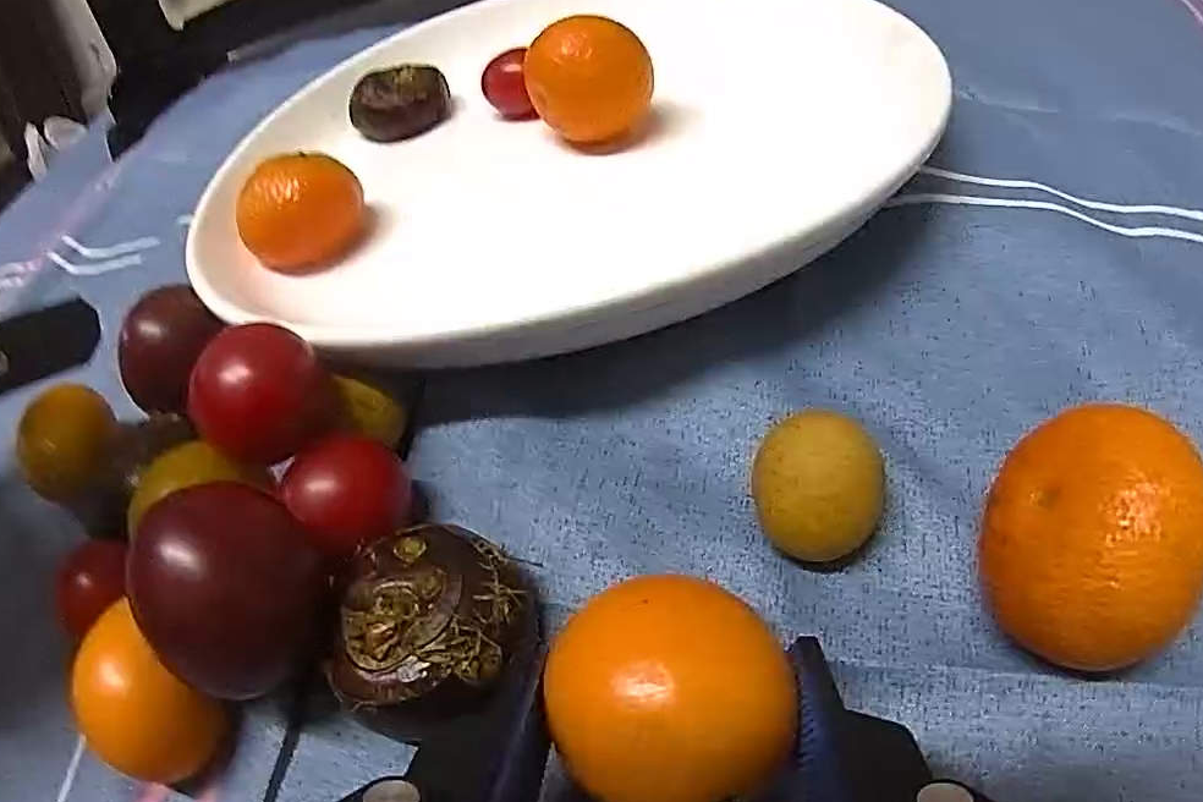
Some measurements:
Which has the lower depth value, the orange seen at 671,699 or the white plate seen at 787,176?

the orange

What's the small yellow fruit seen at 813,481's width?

2.5 cm

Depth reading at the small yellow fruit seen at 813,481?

12.9 cm

